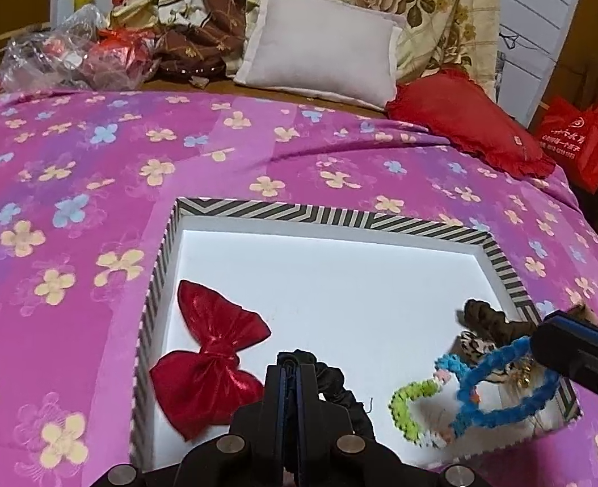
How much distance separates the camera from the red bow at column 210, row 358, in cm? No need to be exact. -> 20 centimeters
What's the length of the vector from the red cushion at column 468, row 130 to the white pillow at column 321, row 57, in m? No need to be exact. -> 0.39 meters
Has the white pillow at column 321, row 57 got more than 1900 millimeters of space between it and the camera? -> no
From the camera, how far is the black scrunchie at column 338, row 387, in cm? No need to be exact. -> 14 centimeters
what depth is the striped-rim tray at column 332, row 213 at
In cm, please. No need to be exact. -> 32 centimeters
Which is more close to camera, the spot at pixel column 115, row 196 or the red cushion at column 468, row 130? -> the spot at pixel column 115, row 196
